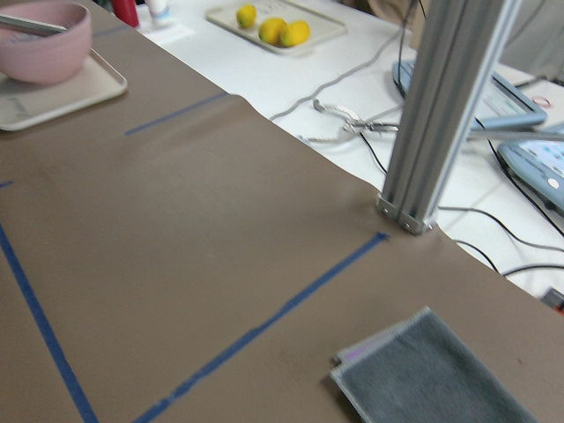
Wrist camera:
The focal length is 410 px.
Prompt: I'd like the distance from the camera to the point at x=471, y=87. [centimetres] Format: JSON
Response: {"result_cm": 34.5}

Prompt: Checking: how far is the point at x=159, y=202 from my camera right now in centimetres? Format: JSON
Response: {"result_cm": 51.9}

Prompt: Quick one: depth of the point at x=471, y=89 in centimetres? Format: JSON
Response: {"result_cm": 34.7}

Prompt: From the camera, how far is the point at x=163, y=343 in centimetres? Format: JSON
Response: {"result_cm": 38.9}

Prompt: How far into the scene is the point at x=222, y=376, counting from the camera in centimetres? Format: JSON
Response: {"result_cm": 36.7}

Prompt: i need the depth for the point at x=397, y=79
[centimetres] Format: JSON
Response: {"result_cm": 91.9}

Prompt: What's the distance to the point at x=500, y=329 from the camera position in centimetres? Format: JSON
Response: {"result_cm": 39.7}

